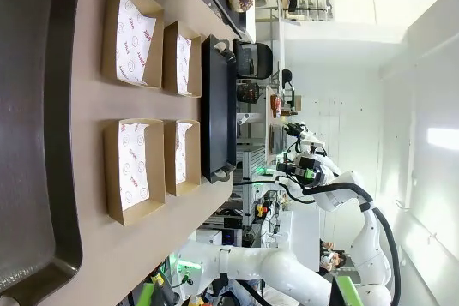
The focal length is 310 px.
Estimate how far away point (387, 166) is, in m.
4.248
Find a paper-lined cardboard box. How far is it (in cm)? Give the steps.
Location: (139, 210)
Opposite edges: (133, 119), (136, 221)
Size in the image = √((136 - 133)² + (221 - 119)²) = 102 px
Physical size ≈ 15.2 cm
Distance = focal length · physical size / size in the image = 310 · 15.2 / 102 = 46.2 cm
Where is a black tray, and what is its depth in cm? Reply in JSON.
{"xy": [25, 243], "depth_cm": 25.5}
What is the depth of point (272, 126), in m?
2.509
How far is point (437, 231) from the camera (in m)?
2.813
